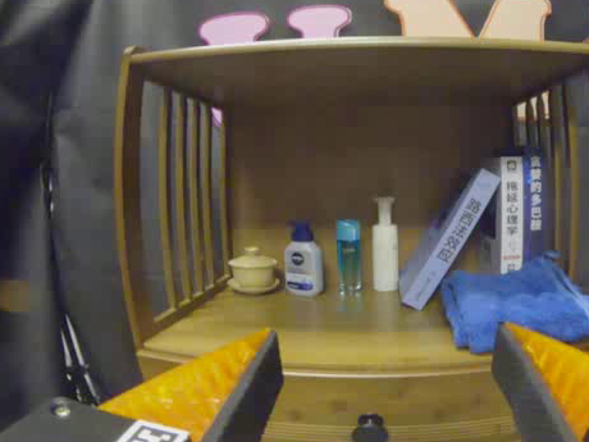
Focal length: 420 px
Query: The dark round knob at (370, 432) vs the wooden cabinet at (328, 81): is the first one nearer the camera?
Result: yes
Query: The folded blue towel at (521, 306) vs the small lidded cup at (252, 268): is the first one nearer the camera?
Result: yes
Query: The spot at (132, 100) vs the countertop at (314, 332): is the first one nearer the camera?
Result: yes
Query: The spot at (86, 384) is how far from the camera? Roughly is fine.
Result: 88 cm
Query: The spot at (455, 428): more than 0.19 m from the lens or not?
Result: yes
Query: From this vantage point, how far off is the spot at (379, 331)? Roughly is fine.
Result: 51 cm
